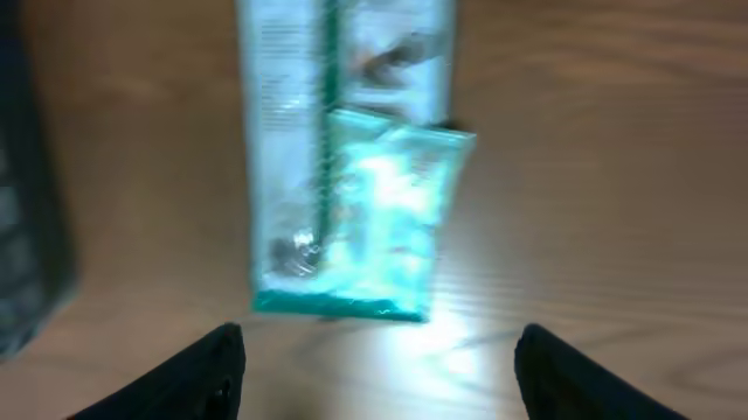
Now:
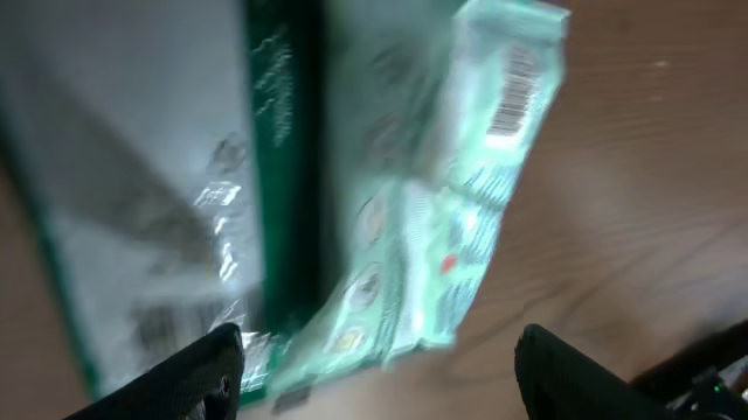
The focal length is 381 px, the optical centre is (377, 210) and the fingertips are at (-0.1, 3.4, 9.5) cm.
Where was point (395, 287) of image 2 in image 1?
[364, 251]
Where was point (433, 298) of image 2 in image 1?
[390, 267]
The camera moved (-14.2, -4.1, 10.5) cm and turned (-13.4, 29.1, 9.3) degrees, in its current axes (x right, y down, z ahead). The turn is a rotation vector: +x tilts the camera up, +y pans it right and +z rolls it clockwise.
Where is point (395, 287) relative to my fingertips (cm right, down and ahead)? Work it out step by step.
In image 1: (364, 251)
Lens distortion: small
Corrected for the turn = (364, 251) rotated by (13.4, -29.1, -9.3) degrees = (148, 179)
Parallax in x = 148 - 395 = -247 px
Pixels from centre = 148 - 377 = -229 px
Depth = (focal length * move right - pixels from centre * move ahead) / parallax = (381 * (-14.2) - (-229) * 10.5) / (-247) = (-5410.2 - (-2404.5)) / (-247) = -3005.7 / (-247) = 12.2 cm
Right of the camera = (x - centre x) * depth / focal length = (395 - 377) * 12.2 / 381 = 0.6 cm
Down from the camera = (y - centre y) * depth / focal length = (287 - 210) * 12.2 / 381 = 2.5 cm
Offset = (right, down, depth) - fingertips = (0.6, 2.5, 12.2) - (-0.1, 3.4, 9.5) = (0.7, -0.9, 2.7) cm
Between the fingers? no
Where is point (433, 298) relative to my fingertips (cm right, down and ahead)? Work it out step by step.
In image 1: (390, 267)
Lens distortion: small
Corrected for the turn = (390, 267) rotated by (13.4, -29.1, -9.3) degrees = (185, 191)
Parallax in x = 185 - 433 = -248 px
Pixels from centre = 185 - 377 = -192 px
Depth = (focal length * move right - pixels from centre * move ahead) / parallax = (381 * (-14.2) - (-192) * 10.5) / (-248) = (-5410.2 - (-2016)) / (-248) = -3394.2 / (-248) = 13.7 cm
Right of the camera = (x - centre x) * depth / focal length = (433 - 377) * 13.7 / 381 = 2.0 cm
Down from the camera = (y - centre y) * depth / focal length = (298 - 210) * 13.7 / 381 = 3.2 cm
Offset = (right, down, depth) - fingertips = (2.0, 3.2, 13.7) - (-0.1, 3.4, 9.5) = (2.1, -0.2, 4.2) cm
Between the fingers? no
